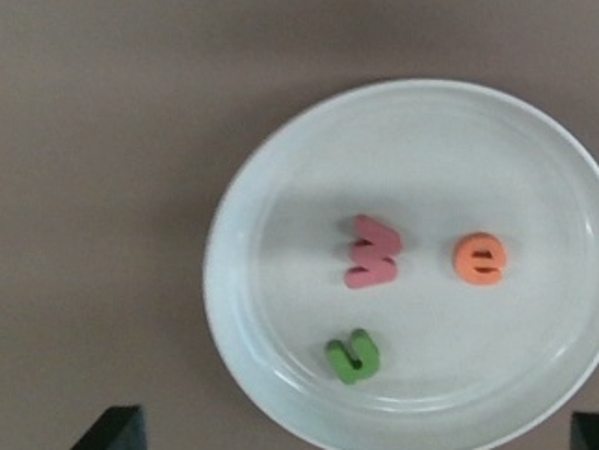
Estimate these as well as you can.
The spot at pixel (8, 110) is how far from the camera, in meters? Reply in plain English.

From the viewpoint of this photo, the spot at pixel (8, 110) is 0.347 meters away.

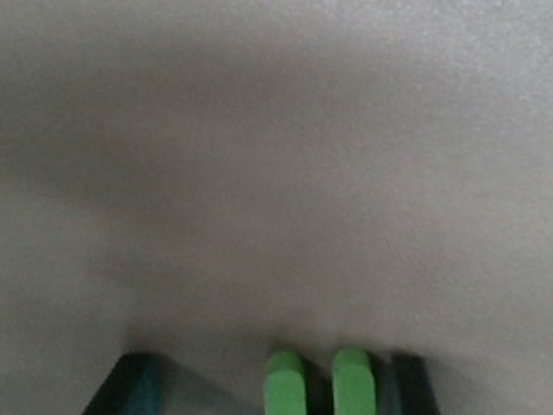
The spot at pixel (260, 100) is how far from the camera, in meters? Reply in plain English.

From the viewpoint of this photo, the spot at pixel (260, 100) is 0.146 meters away.

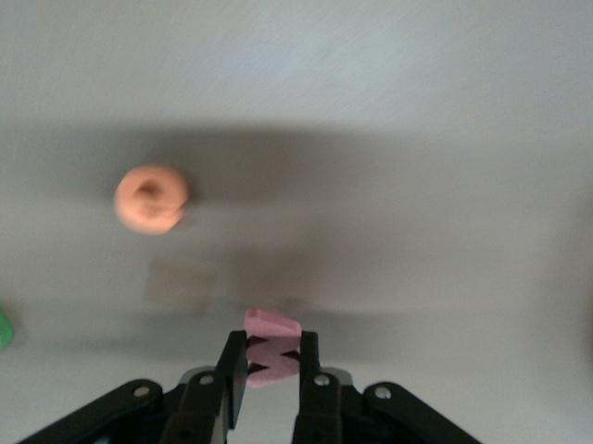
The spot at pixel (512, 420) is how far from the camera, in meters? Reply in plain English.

From the viewpoint of this photo, the spot at pixel (512, 420) is 0.195 meters away.

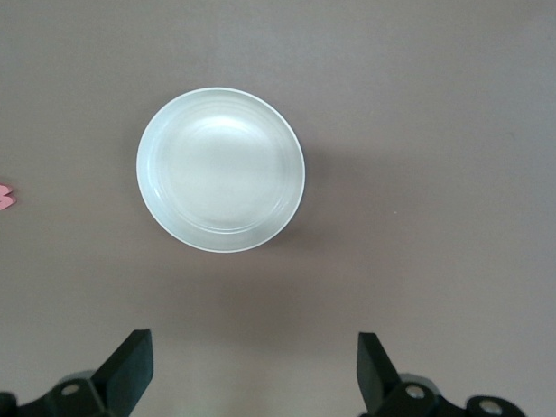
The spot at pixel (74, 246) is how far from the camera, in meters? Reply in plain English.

From the viewpoint of this photo, the spot at pixel (74, 246) is 0.468 meters away.

